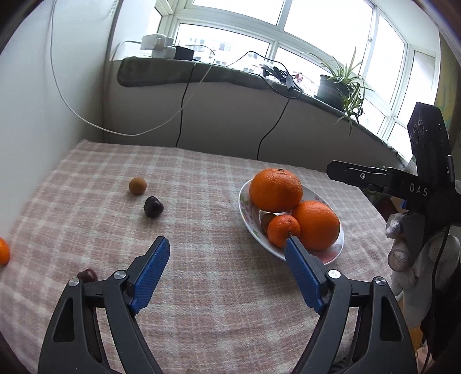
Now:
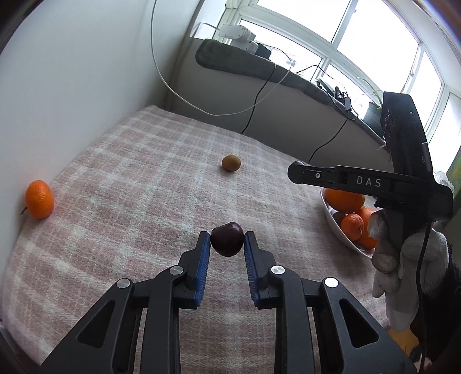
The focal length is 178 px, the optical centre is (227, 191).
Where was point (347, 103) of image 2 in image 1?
[288, 81]
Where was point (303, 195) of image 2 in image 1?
[226, 200]
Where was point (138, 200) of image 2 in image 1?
[55, 240]
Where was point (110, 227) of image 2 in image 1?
[39, 265]
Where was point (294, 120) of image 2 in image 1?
[228, 115]
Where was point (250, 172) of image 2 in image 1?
[161, 189]
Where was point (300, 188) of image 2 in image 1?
[224, 193]
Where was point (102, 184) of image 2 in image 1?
[34, 231]
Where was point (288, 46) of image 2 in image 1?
[235, 39]
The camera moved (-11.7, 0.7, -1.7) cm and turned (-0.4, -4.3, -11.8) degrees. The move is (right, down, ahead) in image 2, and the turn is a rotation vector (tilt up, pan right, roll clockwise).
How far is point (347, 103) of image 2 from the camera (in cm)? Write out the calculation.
Match in image 1: (288, 81)
Lens distortion: too large to triangulate
Depth by eye ≈ 43.0 cm
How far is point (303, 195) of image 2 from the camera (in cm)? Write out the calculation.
Match in image 1: (226, 200)
Lens distortion: too large to triangulate
Depth by eye ≈ 29.4 cm
